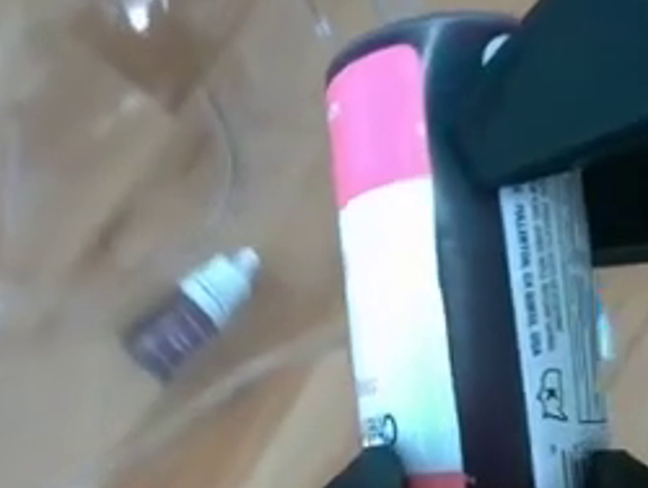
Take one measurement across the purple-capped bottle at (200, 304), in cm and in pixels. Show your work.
Actual size ≈ 4.9 cm
Edge pixels: (139, 362), (255, 254)
Size in pixels = √((255 − 139)² + (362 − 254)²) = 158 px
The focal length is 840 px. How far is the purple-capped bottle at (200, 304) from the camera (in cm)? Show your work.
Depth = focal length × actual size / size in pixels = 840 × 4.9 / 158 = 26.1 cm
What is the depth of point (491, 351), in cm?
10.0
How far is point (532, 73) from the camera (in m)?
0.10
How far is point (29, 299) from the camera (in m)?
0.24
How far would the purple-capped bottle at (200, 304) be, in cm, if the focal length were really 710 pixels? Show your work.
Depth = focal length × actual size / size in pixels = 710 × 4.9 / 158 = 22.0 cm
